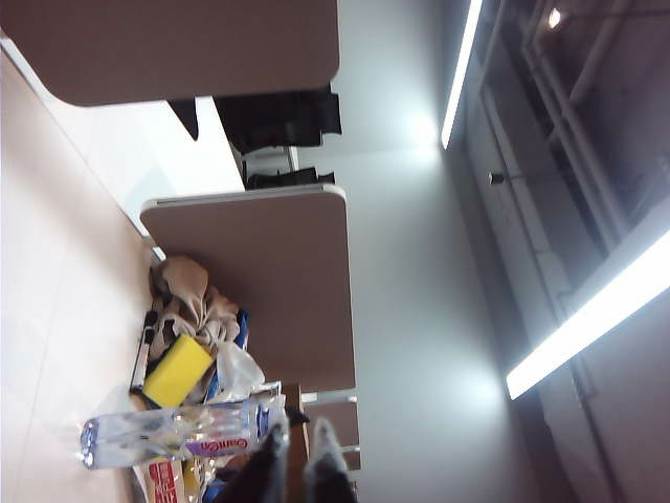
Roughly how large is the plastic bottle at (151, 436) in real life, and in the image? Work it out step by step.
Actual size ≈ 23.4 cm
Endpoints: (81, 444), (279, 422)
Size in pixels = √((279 - 81)² + (444 - 422)²) = 199 px
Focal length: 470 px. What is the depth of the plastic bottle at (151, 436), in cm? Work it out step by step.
Distance from the camera = focal length · actual size / size in pixels = 470 · 23.4 / 199 = 55.3 cm
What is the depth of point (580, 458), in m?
3.994
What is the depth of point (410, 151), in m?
6.249
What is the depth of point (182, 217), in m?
0.745
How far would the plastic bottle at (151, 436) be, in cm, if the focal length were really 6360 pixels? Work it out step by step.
Distance from the camera = focal length · actual size / size in pixels = 6360 · 23.4 / 199 = 747.9 cm
